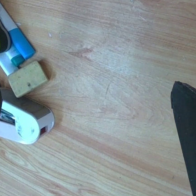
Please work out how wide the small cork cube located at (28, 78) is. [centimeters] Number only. 2.2
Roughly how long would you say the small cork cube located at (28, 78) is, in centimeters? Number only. 3.3
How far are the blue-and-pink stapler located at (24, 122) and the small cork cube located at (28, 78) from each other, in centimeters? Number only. 3.9
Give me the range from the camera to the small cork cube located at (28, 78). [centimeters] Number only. 26.4
